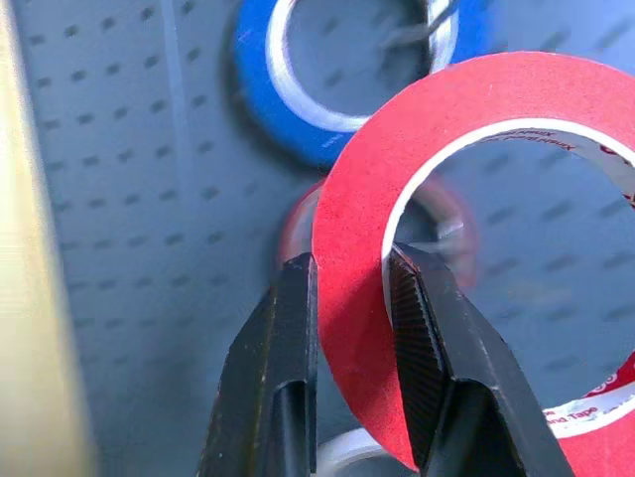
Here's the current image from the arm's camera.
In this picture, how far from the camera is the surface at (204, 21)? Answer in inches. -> 7.7 inches
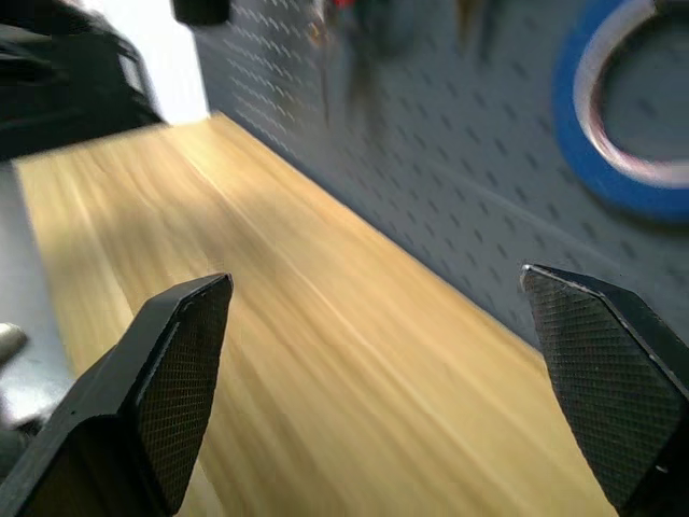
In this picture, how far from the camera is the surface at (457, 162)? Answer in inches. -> 12.6 inches
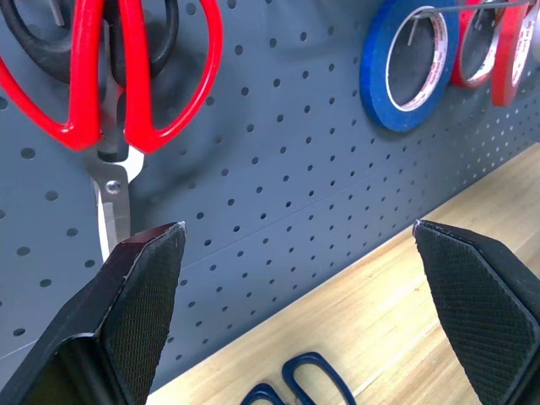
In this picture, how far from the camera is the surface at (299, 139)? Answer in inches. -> 10.1 inches
